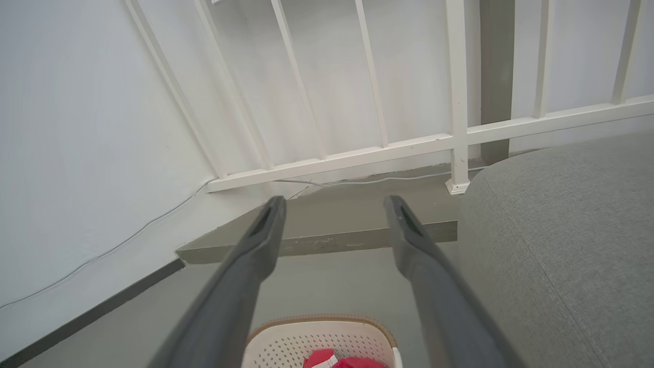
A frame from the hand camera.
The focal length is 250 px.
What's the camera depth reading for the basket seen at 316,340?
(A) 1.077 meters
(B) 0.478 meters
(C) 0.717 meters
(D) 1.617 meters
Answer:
(B)
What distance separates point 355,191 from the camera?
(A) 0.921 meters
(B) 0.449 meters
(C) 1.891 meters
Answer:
(A)
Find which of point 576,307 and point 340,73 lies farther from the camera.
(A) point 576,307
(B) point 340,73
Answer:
(B)
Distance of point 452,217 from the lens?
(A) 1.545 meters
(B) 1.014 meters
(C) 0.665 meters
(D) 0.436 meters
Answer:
(C)
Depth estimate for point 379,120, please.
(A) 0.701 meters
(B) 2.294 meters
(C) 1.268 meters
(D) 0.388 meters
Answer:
(A)
